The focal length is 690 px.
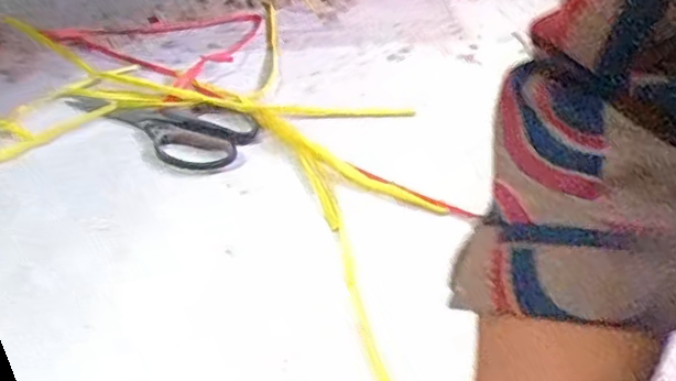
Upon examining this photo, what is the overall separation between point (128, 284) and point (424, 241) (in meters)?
0.23

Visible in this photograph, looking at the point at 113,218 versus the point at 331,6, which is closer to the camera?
the point at 113,218

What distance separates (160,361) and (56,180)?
0.656 ft

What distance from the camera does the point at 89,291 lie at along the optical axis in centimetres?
49.2

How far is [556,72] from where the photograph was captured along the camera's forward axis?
0.24 metres

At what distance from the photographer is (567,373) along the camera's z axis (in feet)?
0.69

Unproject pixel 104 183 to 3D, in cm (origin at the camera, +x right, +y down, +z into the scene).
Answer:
(-19.1, -0.6, 56.6)

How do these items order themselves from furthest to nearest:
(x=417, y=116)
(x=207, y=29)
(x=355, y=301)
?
(x=207, y=29) > (x=417, y=116) > (x=355, y=301)

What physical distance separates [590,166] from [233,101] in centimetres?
46.5

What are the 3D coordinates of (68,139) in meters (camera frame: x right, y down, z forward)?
(-0.234, -0.044, 0.602)

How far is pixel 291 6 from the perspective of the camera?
0.83m

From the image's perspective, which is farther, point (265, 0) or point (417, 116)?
point (265, 0)

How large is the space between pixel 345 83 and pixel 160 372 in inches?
14.59

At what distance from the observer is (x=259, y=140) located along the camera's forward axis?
62.2 centimetres

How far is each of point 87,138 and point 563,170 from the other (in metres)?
0.48

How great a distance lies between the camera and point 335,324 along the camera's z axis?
0.48 metres

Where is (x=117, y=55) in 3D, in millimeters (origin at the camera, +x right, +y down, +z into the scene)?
(-225, -137, 704)

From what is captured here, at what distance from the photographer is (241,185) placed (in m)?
0.57

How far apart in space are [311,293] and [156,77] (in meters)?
0.30

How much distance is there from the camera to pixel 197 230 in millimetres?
537

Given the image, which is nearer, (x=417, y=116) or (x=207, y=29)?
(x=417, y=116)

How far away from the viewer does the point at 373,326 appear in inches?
18.82

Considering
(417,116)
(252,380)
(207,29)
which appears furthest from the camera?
(207,29)
